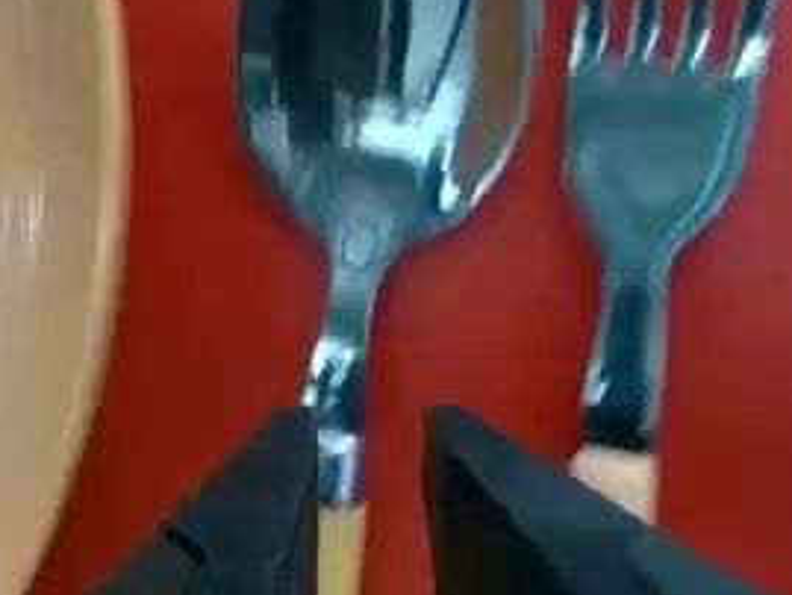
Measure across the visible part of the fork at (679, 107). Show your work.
Actual size ≈ 2.2 cm
Endpoints: (567, 91), (754, 119)
Apparent size = √((754 − 567)² + (119 − 91)²) = 189 px
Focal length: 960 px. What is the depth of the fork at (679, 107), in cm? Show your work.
Distance from the camera = focal length × actual size ÷ apparent size = 960 × 2.2 ÷ 189 = 11.2 cm
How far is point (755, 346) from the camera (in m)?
0.121
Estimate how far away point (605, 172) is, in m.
0.120
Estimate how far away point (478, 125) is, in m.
0.122
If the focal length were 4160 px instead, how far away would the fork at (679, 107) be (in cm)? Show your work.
Distance from the camera = focal length × actual size ÷ apparent size = 4160 × 2.2 ÷ 189 = 48.4 cm
